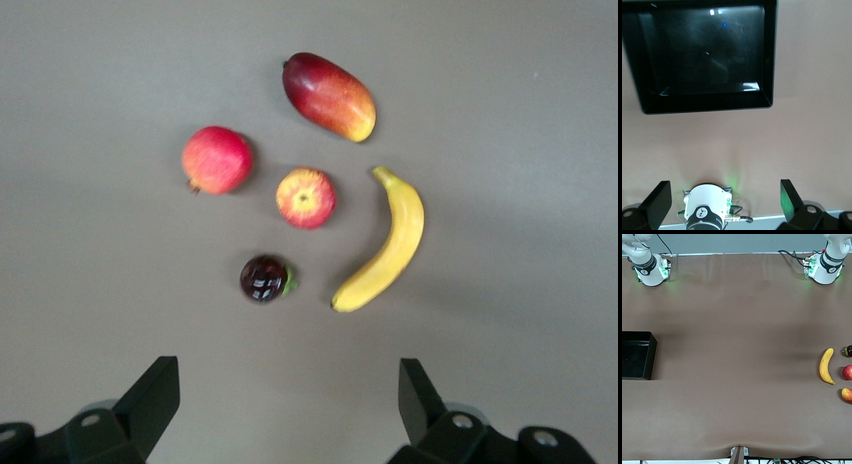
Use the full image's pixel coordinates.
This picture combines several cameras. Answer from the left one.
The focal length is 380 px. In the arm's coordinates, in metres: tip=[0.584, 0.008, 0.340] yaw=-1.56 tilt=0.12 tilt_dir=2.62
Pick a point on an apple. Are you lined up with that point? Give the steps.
Apple: pixel (306, 198)
Going straight down, the gripper lands at: (319, 235)
Error right in the image ≈ -0.010 m
Error up in the image ≈ 0.054 m
Image right, in the arm's axes = (cos(yaw), sin(yaw)) = (cos(-1.56), sin(-1.56)) = (0.011, -1.000)
Image up, in the arm's axes = (-sin(yaw), cos(yaw)) = (1.000, 0.011)
Move = error right × image right + error up × image up = -0.010 × (0.011, -1.000) + 0.054 × (1.000, 0.011) = (0.054, 0.011) m
New position = tip + move = (0.584, 0.008) + (0.054, 0.011) = (0.638, 0.019) m
Length of the move = √(0.054² + 0.011²) = 0.055 m
Lined up (within 0.02 m)? 0.055 ≥ 0.02, so no
